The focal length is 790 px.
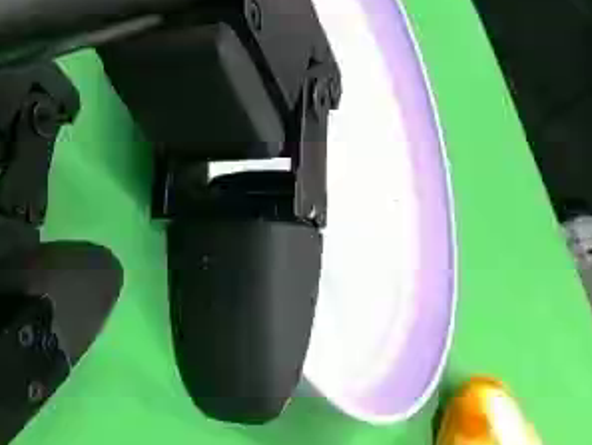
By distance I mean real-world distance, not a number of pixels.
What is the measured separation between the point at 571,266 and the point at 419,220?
1.188 feet

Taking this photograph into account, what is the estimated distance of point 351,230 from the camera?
307 mm

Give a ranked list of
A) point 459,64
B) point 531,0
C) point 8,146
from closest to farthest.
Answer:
point 8,146 → point 459,64 → point 531,0

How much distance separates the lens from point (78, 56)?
0.632ft

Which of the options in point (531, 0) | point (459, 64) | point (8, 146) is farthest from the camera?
point (531, 0)

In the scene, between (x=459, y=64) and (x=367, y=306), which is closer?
(x=367, y=306)

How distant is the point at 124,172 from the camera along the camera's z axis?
199 millimetres

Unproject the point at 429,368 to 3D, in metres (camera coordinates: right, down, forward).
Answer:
(0.050, 0.055, 0.303)

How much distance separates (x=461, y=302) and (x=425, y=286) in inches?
3.17

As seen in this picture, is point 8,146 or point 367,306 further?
point 367,306

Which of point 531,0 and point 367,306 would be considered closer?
point 367,306

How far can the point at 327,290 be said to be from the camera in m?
0.281

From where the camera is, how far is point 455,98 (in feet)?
1.563

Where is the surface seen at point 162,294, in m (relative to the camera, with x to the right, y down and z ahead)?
(-0.035, 0.019, 0.204)

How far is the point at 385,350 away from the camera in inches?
12.09

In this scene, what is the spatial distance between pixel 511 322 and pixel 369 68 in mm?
213

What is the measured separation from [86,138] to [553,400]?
0.432 meters

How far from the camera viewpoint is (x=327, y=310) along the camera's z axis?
0.279m

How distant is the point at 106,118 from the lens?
0.197 m

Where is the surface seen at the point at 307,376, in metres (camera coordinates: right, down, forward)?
(0.003, 0.042, 0.218)

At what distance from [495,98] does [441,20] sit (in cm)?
9.9

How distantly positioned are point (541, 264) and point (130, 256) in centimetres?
44.1

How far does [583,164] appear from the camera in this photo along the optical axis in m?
0.987
